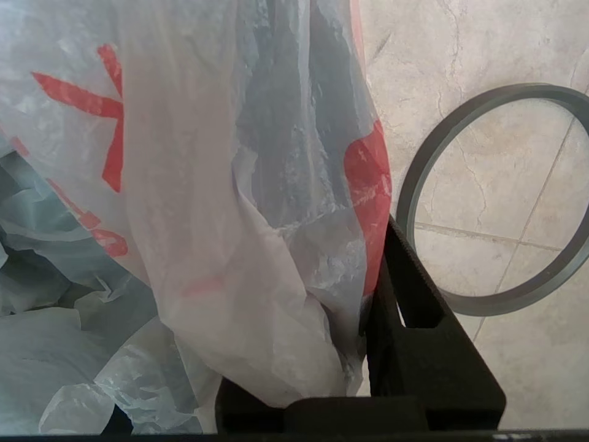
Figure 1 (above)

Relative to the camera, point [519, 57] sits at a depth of 34.7 cm.
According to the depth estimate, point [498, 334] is 48.1 cm from the camera.
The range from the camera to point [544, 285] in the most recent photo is 46.4 cm.
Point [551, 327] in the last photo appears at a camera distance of 49.6 cm.
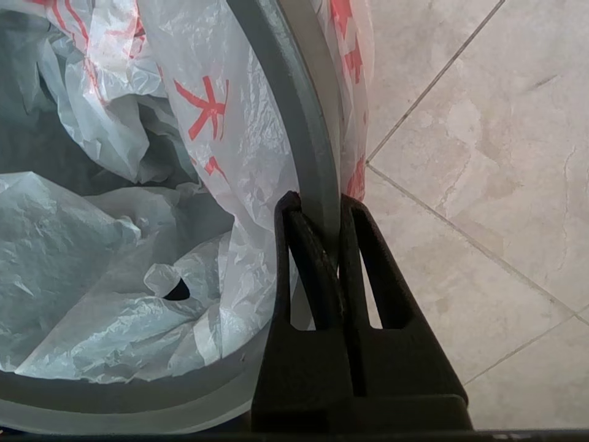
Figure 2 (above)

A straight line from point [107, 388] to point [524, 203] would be 38.1 cm long.
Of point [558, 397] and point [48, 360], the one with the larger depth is point [558, 397].
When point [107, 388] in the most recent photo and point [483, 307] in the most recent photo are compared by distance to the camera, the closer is point [107, 388] in the most recent photo.
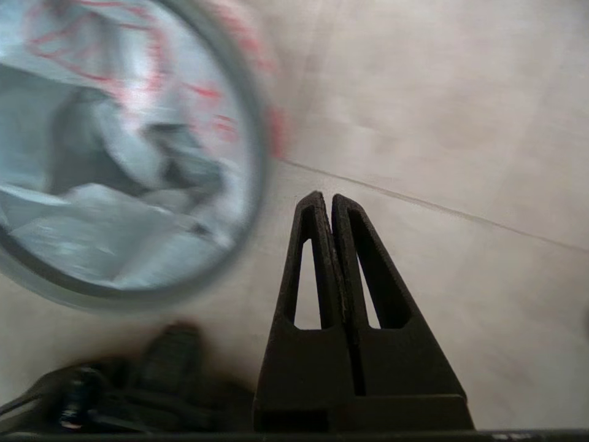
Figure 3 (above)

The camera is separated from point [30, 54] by 28.2 cm.
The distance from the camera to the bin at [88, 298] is 32.6 cm.
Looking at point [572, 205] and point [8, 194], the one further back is point [572, 205].
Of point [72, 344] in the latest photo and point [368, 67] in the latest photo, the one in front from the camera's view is point [368, 67] in the latest photo.
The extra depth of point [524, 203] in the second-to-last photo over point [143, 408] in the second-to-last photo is 20.9 cm.
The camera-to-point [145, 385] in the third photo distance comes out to 55.5 cm.
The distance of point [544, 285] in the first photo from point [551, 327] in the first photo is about 7.4 cm.
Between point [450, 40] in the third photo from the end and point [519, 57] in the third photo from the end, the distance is 7.2 cm.
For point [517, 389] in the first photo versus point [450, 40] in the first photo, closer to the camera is point [450, 40] in the first photo.
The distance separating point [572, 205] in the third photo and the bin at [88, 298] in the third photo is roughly 59.6 cm.
